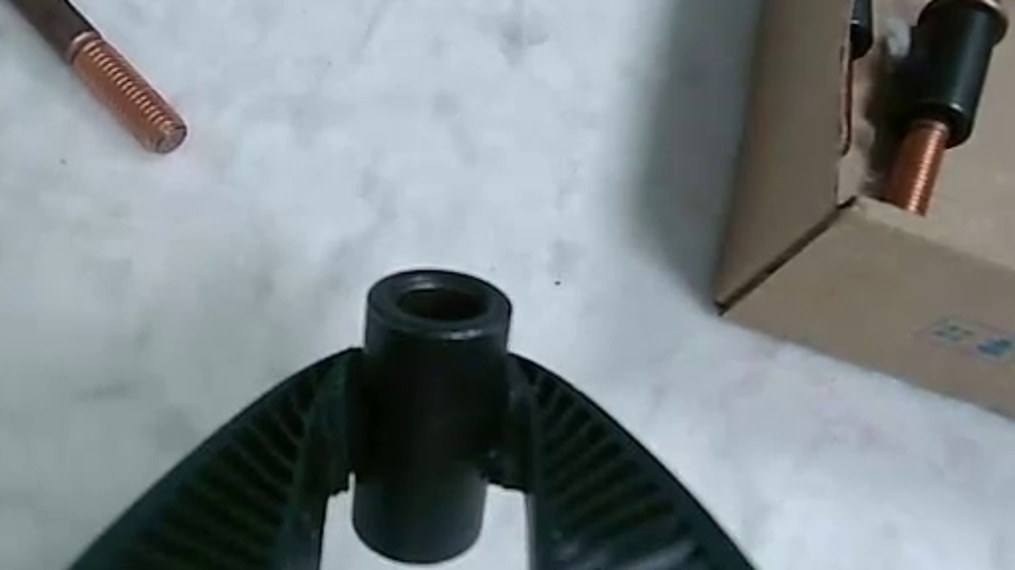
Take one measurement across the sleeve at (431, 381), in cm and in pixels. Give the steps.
Physical span ≈ 4.2 cm
Endpoints: (425, 270), (442, 561)
Span in pixels = √((442 − 425)² + (561 − 270)²) = 291 px
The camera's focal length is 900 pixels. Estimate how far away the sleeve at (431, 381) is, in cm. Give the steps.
Distance from the camera = focal length × physical span ÷ span in pixels = 900 × 4.2 ÷ 291 = 13.0 cm
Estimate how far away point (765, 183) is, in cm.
19.0
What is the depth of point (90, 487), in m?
0.164
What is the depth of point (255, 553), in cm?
9.1
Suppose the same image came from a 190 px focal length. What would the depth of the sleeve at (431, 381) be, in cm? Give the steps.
Distance from the camera = focal length × physical span ÷ span in pixels = 190 × 4.2 ÷ 291 = 2.7 cm
